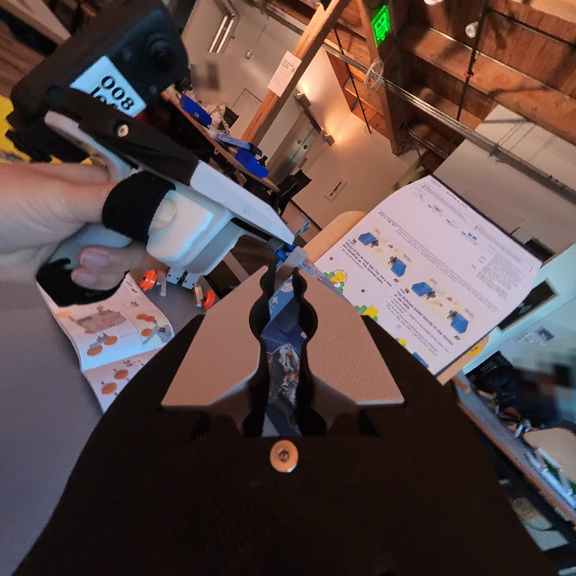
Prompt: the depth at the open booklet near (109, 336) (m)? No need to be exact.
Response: The open booklet near (109, 336) sits about 0.32 m away.

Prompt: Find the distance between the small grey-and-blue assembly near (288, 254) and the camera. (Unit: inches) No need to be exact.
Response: Maybe 6 in.

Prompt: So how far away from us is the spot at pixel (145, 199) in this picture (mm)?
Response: Approximately 123 mm.

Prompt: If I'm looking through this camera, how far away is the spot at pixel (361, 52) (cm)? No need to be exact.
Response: 442 cm or so.

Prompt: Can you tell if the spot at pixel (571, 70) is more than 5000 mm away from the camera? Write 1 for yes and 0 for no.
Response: 0

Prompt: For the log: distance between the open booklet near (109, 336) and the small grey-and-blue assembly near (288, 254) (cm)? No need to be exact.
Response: It comes to 30 cm.

